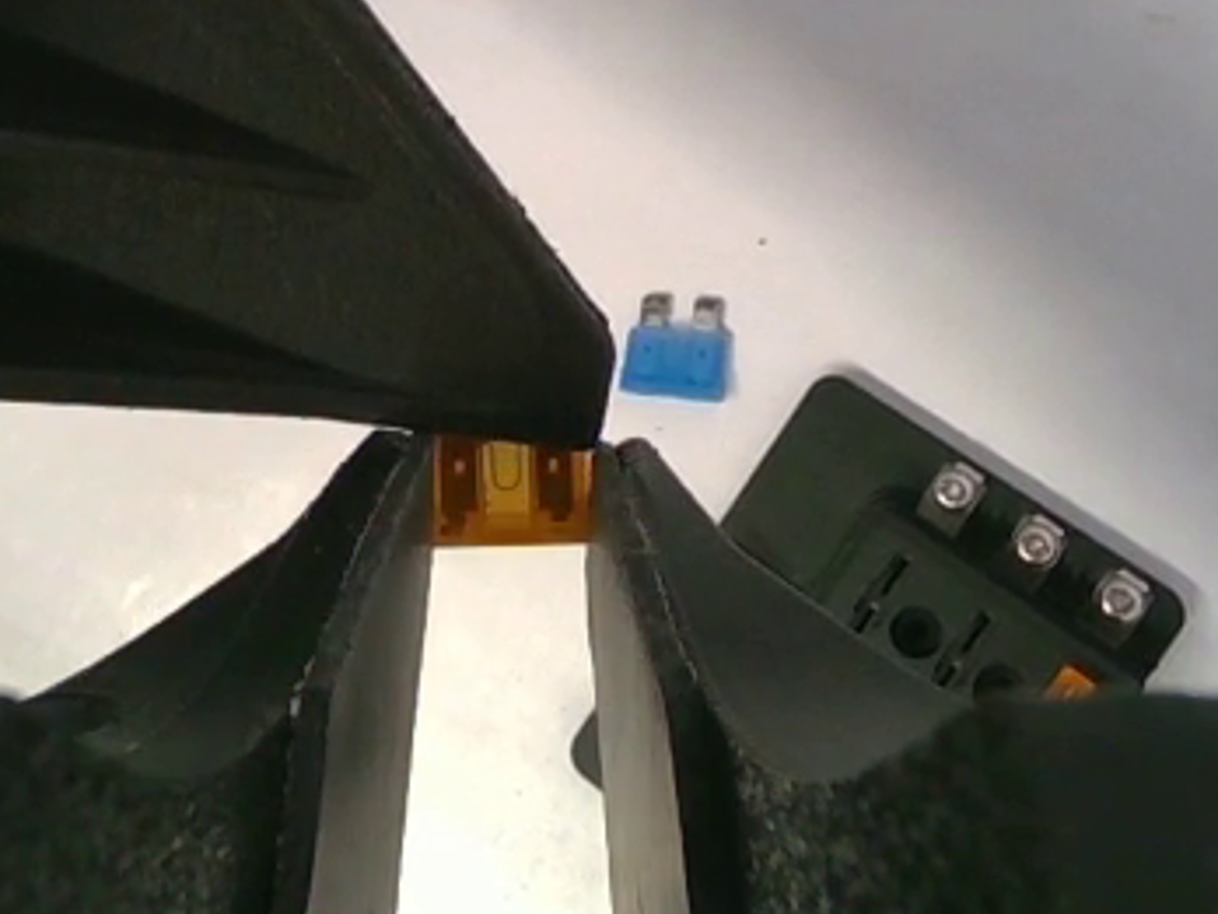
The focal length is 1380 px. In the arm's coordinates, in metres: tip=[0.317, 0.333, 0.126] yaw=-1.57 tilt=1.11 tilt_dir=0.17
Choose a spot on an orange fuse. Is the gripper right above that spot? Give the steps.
Orange fuse: at (519, 492)
Going straight down, the gripper lands at: (706, 515)
Error right in the picture ≈ 0.004 m
Error up in the picture ≈ -0.003 m
Picture right, in the arm's axes = (cos(yaw), sin(yaw)) = (cos(-1.57), sin(-1.57)) = (0.001, -1.000)
Picture up, in the arm's axes = (-sin(yaw), cos(yaw)) = (1.000, 0.001)
Move = error right × picture right + error up × picture up = 0.004 × (0.001, -1.000) + (-0.003) × (1.000, 0.001) = (-0.003, -0.004) m
Goal = tip + move = (0.317, 0.333) + (-0.003, -0.004) = (0.314, 0.329) m
Length of the move = √((-0.003)² + (-0.004)²) = 0.005 m
Lined up (within 0.02 m)? 0.005 < 0.02, so yes
